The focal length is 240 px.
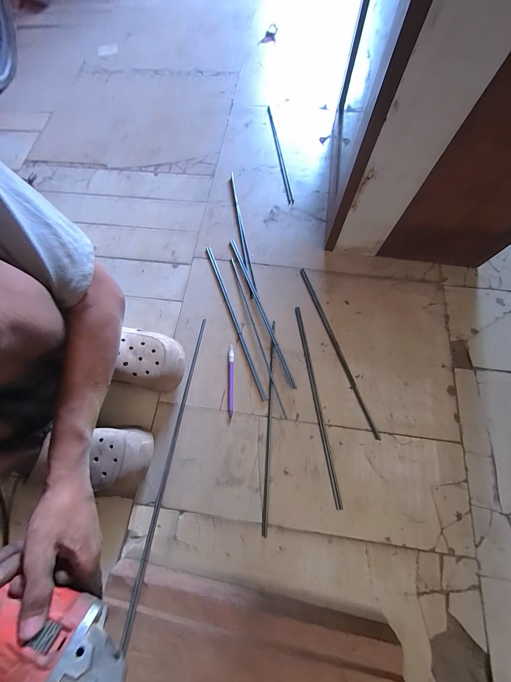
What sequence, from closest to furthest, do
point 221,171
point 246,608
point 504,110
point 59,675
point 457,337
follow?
point 59,675 < point 504,110 < point 246,608 < point 457,337 < point 221,171

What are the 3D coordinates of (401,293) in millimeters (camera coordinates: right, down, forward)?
(344, -114, 571)

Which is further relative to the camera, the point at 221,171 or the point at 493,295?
the point at 221,171

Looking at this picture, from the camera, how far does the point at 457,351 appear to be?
525mm

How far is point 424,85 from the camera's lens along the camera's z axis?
12.15 inches

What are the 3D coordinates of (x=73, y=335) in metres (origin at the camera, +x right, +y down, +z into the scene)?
(-0.204, -0.007, 0.277)

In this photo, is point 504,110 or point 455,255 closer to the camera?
point 504,110

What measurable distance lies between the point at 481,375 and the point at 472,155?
1.330 ft

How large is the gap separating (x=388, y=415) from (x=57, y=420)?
534 mm

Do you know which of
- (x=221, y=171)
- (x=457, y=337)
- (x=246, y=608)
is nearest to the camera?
(x=246, y=608)

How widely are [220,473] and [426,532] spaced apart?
0.373 metres

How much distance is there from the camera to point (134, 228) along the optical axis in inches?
26.23

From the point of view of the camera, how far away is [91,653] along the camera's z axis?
8.71 inches

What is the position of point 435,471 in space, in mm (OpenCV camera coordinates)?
(332, 240, 450)

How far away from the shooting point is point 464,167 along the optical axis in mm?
384

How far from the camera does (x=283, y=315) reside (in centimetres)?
55.0

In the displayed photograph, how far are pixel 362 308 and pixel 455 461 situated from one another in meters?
0.340

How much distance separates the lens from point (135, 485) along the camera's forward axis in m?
0.447

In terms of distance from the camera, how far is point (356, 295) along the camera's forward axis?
1.866ft

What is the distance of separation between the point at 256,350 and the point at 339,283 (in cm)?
26.0

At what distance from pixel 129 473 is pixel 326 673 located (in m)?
0.396

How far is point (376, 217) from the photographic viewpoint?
49.2cm

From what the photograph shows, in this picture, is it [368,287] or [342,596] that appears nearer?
[342,596]
